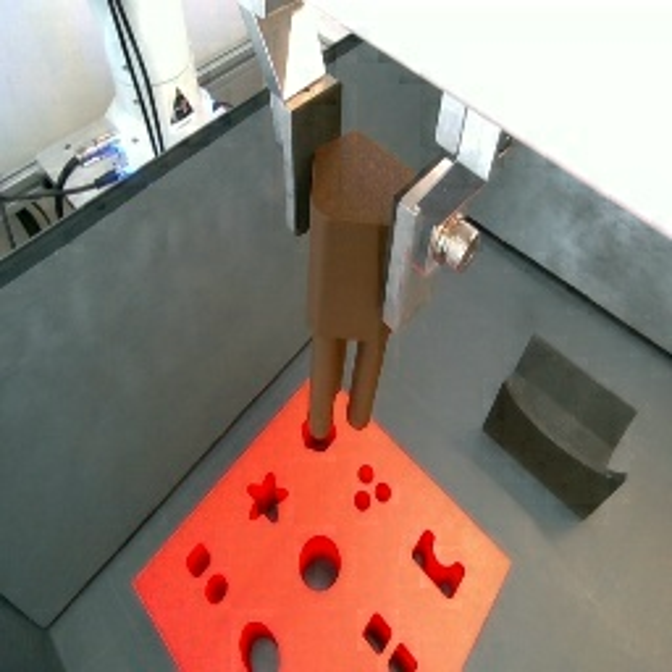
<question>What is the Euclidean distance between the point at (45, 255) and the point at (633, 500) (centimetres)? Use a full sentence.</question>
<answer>Measured in 3D, the distance from the point at (45, 255) to the point at (633, 500) is 61.2 cm.</answer>
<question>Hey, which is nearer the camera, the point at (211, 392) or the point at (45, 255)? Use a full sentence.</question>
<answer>When the point at (211, 392) and the point at (45, 255) are compared by distance to the camera, the closer is the point at (45, 255).</answer>
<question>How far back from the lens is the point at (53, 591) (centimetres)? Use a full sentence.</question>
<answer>The point at (53, 591) sits 37.1 cm from the camera.</answer>
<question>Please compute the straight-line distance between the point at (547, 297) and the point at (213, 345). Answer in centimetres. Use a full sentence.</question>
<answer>A string stretched from the point at (547, 297) to the point at (213, 345) would measure 44.5 cm.</answer>
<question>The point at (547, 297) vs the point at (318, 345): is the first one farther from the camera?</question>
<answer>yep</answer>
